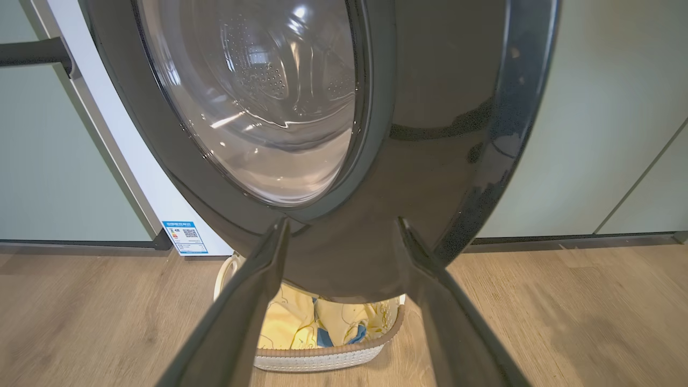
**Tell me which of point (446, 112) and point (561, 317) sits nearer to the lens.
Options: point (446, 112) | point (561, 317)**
point (446, 112)

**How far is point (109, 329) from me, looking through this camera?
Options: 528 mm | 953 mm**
528 mm

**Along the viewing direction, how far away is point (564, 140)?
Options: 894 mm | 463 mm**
463 mm

